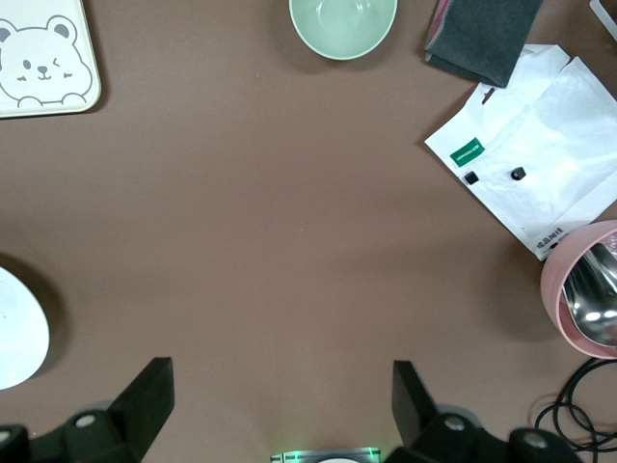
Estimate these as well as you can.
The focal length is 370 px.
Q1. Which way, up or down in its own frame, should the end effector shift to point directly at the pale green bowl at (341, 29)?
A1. Up.

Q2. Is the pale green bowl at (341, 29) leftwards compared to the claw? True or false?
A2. false

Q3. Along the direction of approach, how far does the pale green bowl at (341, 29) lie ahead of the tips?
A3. About 12.9 inches.

